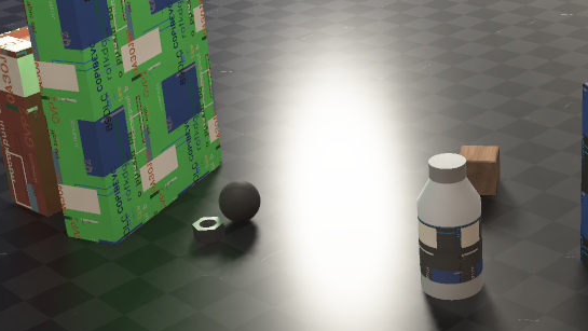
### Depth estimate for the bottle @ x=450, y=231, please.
87.6 cm

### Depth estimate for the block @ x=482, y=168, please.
105.4 cm

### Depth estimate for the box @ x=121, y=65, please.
101.5 cm

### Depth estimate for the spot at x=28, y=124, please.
107.2 cm

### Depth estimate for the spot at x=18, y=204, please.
114.3 cm

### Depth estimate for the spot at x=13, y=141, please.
110.4 cm

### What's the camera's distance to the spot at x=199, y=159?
115.0 cm

